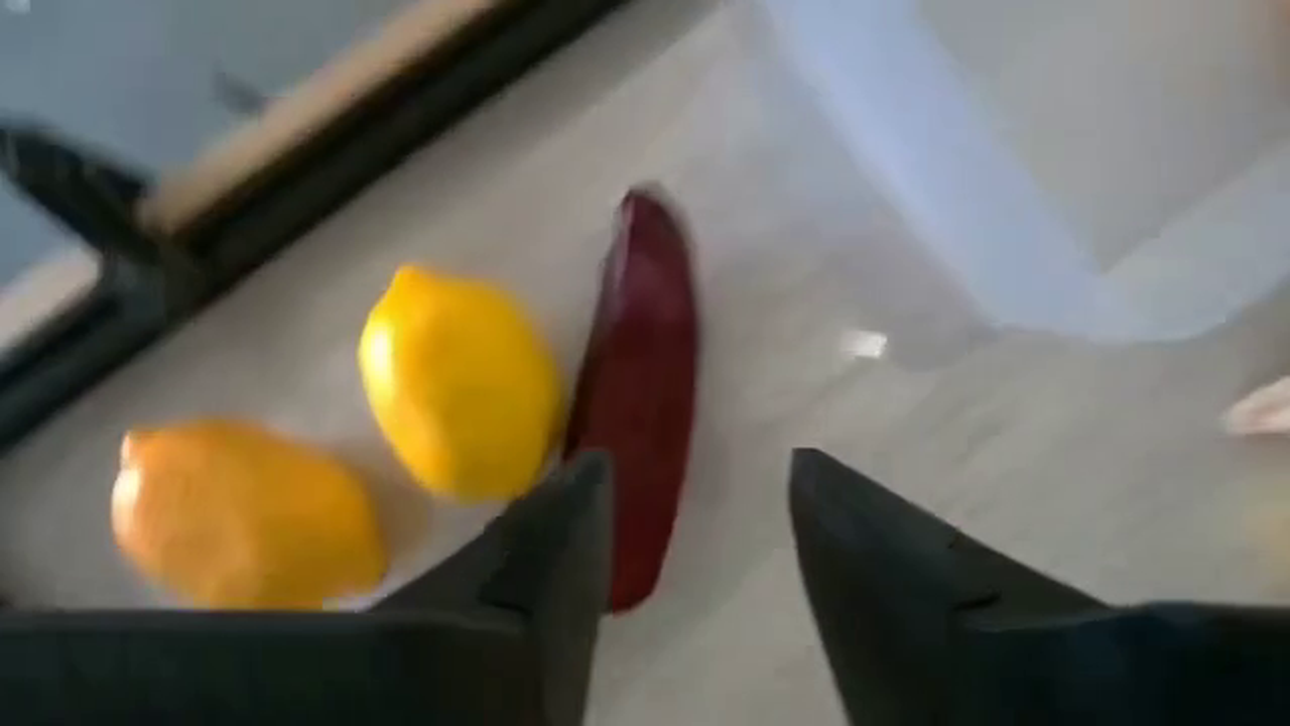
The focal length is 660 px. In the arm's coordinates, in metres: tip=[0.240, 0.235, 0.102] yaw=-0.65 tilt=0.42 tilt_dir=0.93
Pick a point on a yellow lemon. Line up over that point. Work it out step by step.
Yellow lemon: pixel (462, 380)
Where the gripper would land: (687, 455)
Offset right in the picture ≈ -0.059 m
Offset up in the picture ≈ 0.020 m
Picture right, in the arm's axes = (cos(yaw), sin(yaw)) = (cos(-0.65), sin(-0.65)) = (0.796, -0.605)
Picture up, in the arm's axes = (-sin(yaw), cos(yaw)) = (0.605, 0.796)
Move = offset right * picture right + offset up * picture up = -0.059 * (0.796, -0.605) + 0.020 * (0.605, 0.796) = (-0.035, 0.052) m
Goal = tip + move = (0.240, 0.235) + (-0.035, 0.052) = (0.205, 0.287) m
Length of the move = sqrt((-0.035)^2 + 0.052^2) = 0.063 m
Lined up before moving (within 0.02 m)? 0.063 >= 0.02, so no
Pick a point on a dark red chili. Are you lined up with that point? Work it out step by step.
Dark red chili: pixel (643, 404)
Where the gripper would land: (687, 455)
Offset right in the picture ≈ -0.012 m
Offset up in the picture ≈ 0.015 m
Picture right, in the arm's axes = (cos(yaw), sin(yaw)) = (cos(-0.65), sin(-0.65)) = (0.796, -0.605)
Picture up, in the arm's axes = (-sin(yaw), cos(yaw)) = (0.605, 0.796)
Move = offset right * picture right + offset up * picture up = -0.012 * (0.796, -0.605) + 0.015 * (0.605, 0.796) = (0.000, 0.019) m
Goal = tip + move = (0.240, 0.235) + (0.000, 0.019) = (0.240, 0.254) m
Length of the move = sqrt(0.000^2 + 0.019^2) = 0.019 m
Lined up (within 0.02 m)? 0.019 < 0.02, so yes
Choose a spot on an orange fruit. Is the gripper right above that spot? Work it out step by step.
Orange fruit: pixel (244, 513)
Where the gripper would land: (687, 455)
Offset right in the picture ≈ -0.115 m
Offset up in the picture ≈ -0.014 m
Picture right, in the arm's axes = (cos(yaw), sin(yaw)) = (cos(-0.65), sin(-0.65)) = (0.796, -0.605)
Picture up, in the arm's axes = (-sin(yaw), cos(yaw)) = (0.605, 0.796)
Move = offset right * picture right + offset up * picture up = -0.115 * (0.796, -0.605) + (-0.014) * (0.605, 0.796) = (-0.100, 0.058) m
Goal = tip + move = (0.240, 0.235) + (-0.100, 0.058) = (0.140, 0.293) m
Length of the move = sqrt((-0.100)^2 + 0.058^2) = 0.116 m
Lined up (within 0.02 m)? 0.116 >= 0.02, so no
